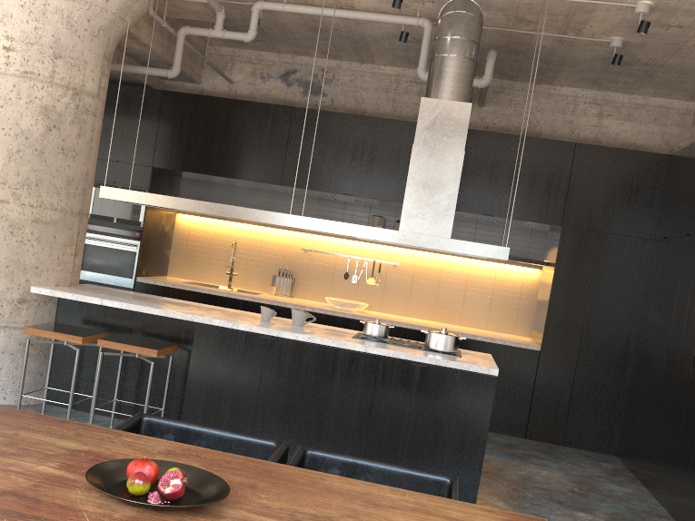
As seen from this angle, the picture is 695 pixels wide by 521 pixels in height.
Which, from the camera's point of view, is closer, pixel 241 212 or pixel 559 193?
pixel 241 212

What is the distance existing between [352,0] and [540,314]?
384 cm

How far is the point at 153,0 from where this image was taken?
7.62 meters

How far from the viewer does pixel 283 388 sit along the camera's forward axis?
5.74 metres

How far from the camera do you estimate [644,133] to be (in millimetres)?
9115

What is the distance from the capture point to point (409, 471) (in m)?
3.31

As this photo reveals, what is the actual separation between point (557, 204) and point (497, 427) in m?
2.34

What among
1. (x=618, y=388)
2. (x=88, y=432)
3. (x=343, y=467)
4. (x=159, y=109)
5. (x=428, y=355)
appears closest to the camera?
(x=88, y=432)

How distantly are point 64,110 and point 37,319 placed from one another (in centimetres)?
164

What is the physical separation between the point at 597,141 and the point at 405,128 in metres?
2.31

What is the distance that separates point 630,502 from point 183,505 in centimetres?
498

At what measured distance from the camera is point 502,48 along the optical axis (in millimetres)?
8052

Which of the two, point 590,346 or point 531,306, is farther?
point 531,306

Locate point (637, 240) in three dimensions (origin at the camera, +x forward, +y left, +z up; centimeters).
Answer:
(812, -285, 19)

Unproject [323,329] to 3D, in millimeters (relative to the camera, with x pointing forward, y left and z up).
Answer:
(6306, 187, -545)

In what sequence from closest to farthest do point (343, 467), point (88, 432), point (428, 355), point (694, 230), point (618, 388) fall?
point (88, 432) → point (343, 467) → point (428, 355) → point (694, 230) → point (618, 388)

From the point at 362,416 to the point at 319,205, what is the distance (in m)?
4.27

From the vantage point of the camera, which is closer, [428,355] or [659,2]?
[428,355]

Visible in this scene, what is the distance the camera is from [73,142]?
6226 millimetres

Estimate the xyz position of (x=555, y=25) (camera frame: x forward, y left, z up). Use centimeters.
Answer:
(712, -179, 203)

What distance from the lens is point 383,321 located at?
8.44m

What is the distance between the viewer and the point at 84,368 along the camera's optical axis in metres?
6.28

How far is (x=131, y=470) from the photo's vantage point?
2.40 m
